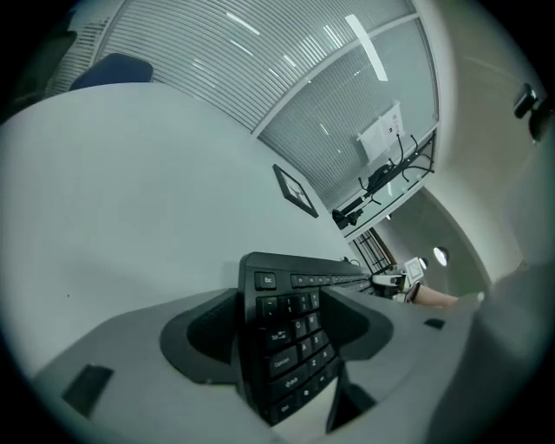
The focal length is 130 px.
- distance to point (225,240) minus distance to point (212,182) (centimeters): -4
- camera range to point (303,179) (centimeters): 78
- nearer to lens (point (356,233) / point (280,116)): point (280,116)
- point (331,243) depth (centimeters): 39
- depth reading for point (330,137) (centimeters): 74
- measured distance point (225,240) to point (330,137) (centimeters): 94
